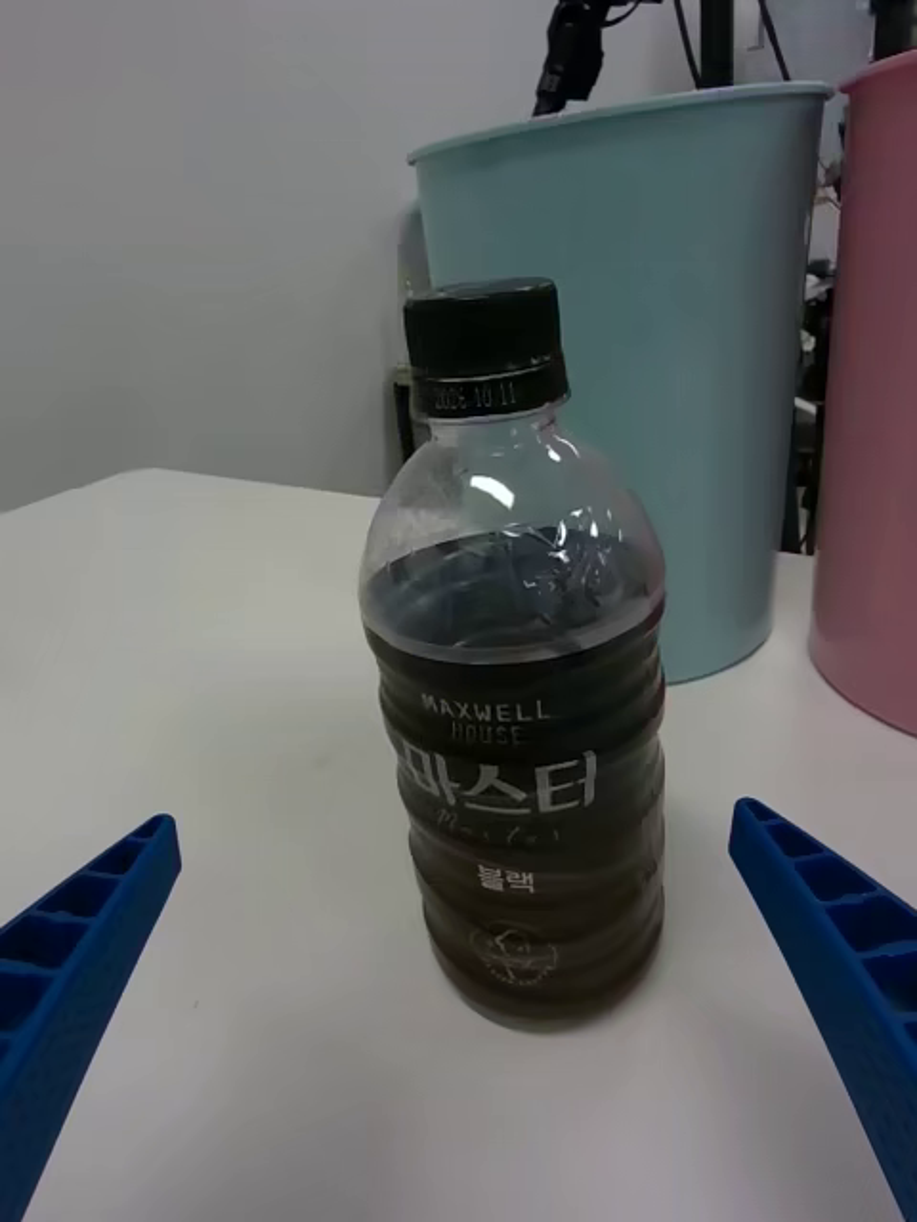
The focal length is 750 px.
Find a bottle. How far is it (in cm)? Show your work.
Location: (518, 734)
Endpoints: (369, 648), (660, 648)
Apparent span = 660 - 369 = 291 px
Physical span ≈ 6.3 cm
Depth = focal length · physical span / apparent span = 750 · 6.3 / 291 = 16.2 cm
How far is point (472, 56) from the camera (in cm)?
184.0
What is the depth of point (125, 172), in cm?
123.4
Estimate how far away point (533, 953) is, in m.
0.182
